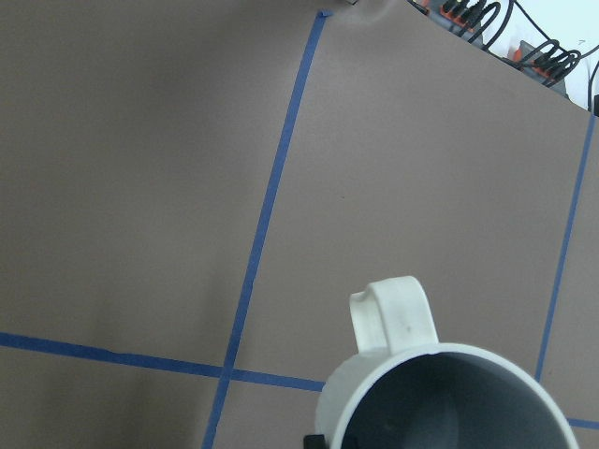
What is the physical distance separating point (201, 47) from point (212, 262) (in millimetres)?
188

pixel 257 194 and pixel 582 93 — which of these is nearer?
pixel 257 194

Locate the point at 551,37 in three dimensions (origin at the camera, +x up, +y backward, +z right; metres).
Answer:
(0.302, -0.691, 0.402)

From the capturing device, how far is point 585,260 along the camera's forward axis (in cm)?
57.1

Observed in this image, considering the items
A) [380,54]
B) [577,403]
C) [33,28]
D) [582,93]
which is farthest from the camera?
[582,93]

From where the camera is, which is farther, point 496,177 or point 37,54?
point 496,177

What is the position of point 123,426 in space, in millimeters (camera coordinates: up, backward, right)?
(-164, -357, -145)

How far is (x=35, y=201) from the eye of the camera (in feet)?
1.088

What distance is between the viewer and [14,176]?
326 millimetres

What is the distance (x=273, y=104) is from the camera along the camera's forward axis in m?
0.404

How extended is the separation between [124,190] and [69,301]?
0.097 m

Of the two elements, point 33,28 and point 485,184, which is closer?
point 33,28

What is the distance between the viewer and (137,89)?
14.13 inches

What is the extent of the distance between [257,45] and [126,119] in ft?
0.445

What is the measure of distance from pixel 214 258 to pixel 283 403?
15.3 cm

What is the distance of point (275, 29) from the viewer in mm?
404

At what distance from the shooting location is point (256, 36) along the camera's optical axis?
0.397m

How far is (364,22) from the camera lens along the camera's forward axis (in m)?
0.439

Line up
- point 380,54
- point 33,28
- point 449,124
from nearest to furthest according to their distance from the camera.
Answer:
point 33,28
point 380,54
point 449,124

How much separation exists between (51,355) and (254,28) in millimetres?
324

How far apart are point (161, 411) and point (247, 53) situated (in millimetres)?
322

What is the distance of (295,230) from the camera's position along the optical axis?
414 millimetres

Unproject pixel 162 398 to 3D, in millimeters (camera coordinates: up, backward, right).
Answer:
(-146, -369, -117)
